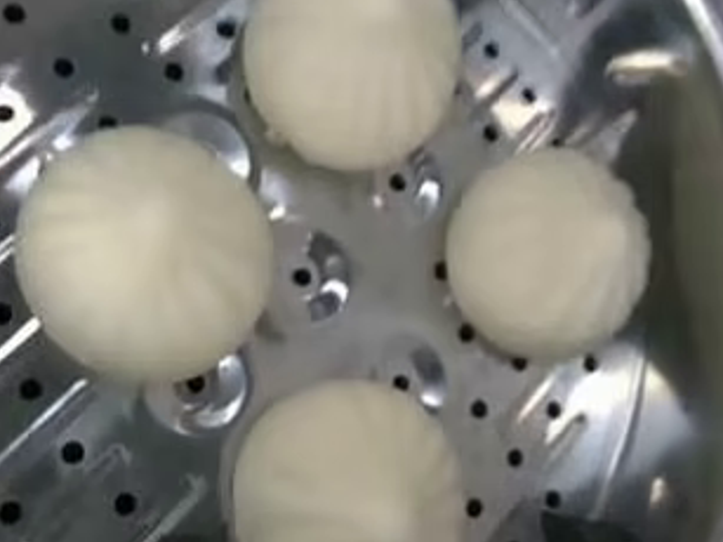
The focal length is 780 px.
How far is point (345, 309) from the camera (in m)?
0.27
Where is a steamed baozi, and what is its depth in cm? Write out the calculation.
Pixel: (349, 45)
Opposite edges: (243, 51), (460, 51)
Size in the image = 460 - 243 = 217 px
True size ≈ 6.8 cm
Depth = focal length · true size / size in the image = 780 · 6.8 / 217 = 24.4 cm
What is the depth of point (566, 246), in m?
0.24
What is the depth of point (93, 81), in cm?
25.3
